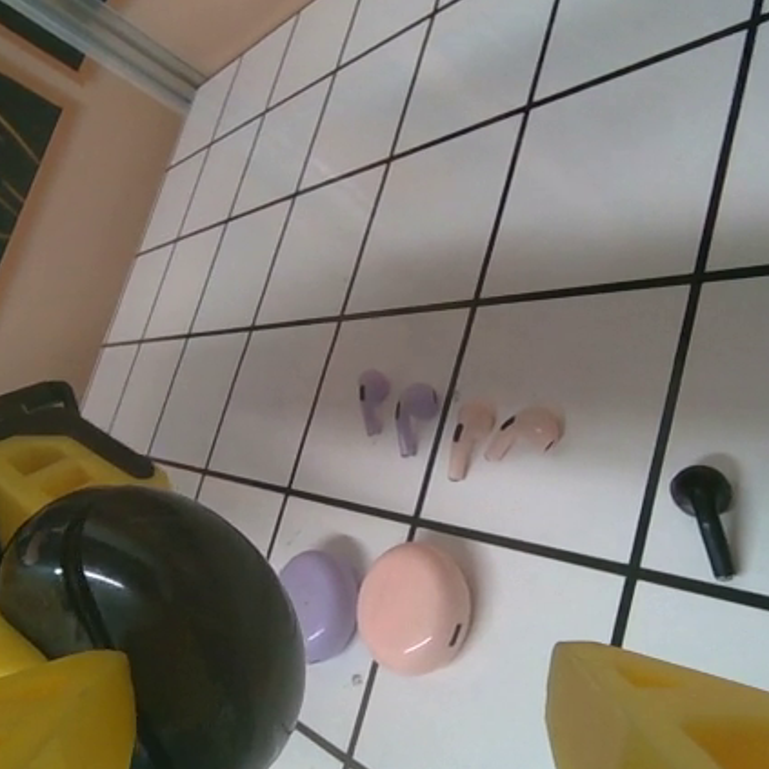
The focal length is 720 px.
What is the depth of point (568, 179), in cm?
30.0
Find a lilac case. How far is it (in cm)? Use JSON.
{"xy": [319, 602], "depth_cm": 30.8}
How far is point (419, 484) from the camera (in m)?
0.31
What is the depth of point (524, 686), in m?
0.24
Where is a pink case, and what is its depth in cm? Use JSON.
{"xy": [415, 608], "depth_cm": 26.3}
